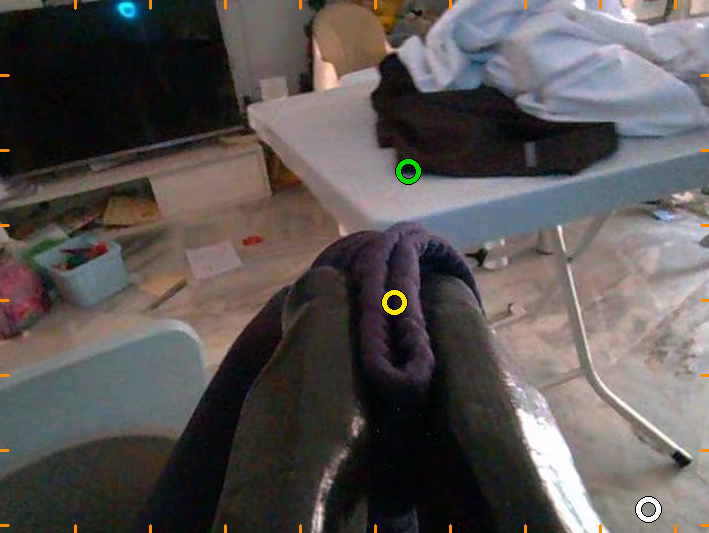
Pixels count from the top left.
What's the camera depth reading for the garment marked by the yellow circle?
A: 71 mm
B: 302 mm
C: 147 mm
A
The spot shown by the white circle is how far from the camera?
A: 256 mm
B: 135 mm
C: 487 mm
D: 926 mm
D
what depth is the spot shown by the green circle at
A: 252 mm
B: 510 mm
B
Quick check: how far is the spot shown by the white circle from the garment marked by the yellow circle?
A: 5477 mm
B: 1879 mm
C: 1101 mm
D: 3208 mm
C
